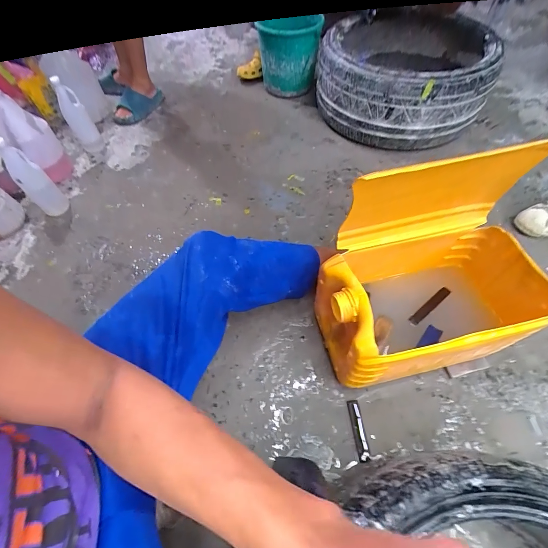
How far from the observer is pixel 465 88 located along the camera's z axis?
0.948 metres

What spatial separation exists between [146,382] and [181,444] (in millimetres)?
71

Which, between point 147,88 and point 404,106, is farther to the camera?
point 147,88

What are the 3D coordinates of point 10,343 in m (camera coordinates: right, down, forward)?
(-0.177, 0.047, 0.203)

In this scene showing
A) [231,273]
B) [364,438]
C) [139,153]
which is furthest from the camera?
[139,153]

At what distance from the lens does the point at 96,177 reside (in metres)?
1.153

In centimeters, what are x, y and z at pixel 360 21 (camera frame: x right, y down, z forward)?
(33.9, -98.5, 118.0)

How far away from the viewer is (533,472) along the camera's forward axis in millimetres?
416

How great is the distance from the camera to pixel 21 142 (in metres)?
1.024

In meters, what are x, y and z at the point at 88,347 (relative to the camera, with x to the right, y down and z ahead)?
(-0.166, 0.066, 0.271)

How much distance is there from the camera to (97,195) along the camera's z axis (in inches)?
42.59

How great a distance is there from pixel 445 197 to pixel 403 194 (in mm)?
100

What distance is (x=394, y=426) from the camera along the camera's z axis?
66.5cm

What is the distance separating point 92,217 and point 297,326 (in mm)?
788

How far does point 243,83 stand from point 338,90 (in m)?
0.634

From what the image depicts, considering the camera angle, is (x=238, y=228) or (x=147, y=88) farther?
(x=147, y=88)

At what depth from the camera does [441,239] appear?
662mm

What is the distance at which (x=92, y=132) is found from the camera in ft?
3.879

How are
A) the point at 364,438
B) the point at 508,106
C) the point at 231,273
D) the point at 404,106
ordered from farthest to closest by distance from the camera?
the point at 508,106 → the point at 404,106 → the point at 364,438 → the point at 231,273

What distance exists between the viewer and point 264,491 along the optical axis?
8.31 inches

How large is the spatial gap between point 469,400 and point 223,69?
1657 mm

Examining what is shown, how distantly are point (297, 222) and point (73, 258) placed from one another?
27.82 inches

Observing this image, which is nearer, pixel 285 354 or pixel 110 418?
pixel 110 418
